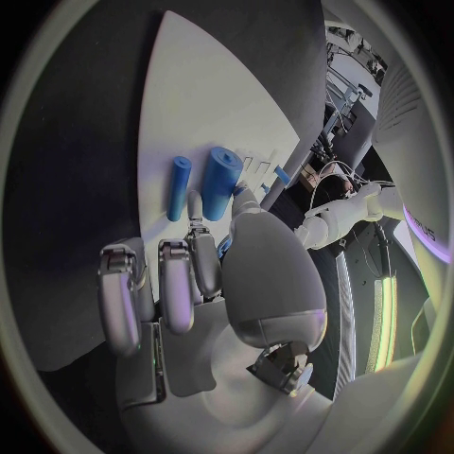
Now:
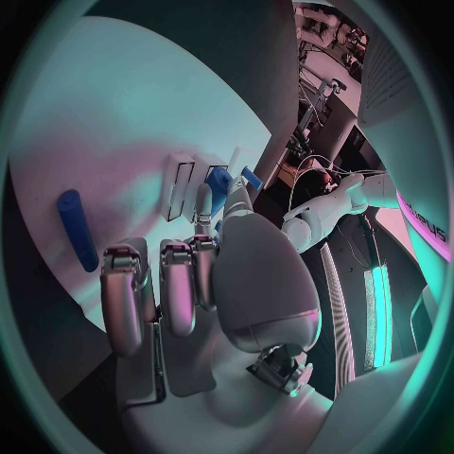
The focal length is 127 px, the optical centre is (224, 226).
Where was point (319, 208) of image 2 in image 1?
[337, 210]
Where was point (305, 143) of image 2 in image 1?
[329, 148]
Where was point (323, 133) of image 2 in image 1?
[346, 140]
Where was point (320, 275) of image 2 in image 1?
[332, 282]
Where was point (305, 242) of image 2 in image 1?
[322, 239]
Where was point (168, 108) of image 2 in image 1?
[244, 118]
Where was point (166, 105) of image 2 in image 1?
[244, 116]
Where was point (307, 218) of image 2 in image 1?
[326, 218]
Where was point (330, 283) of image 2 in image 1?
[342, 293]
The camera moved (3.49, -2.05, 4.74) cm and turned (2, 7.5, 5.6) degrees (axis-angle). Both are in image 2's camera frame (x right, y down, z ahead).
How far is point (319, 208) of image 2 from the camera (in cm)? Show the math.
Match in image 1: (337, 210)
Lens distortion: too large to triangulate
Depth by eye ≈ 31.7 cm
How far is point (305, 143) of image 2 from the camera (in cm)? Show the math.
Match in image 1: (329, 148)
Lens distortion: too large to triangulate
Depth by eye ≈ 58.1 cm
